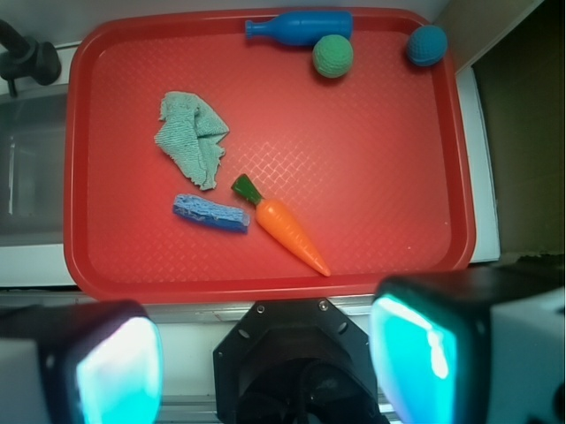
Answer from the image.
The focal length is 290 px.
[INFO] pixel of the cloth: [190, 136]
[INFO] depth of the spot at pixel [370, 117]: 298 millimeters.
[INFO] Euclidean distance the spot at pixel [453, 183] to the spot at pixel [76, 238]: 376 millimeters.
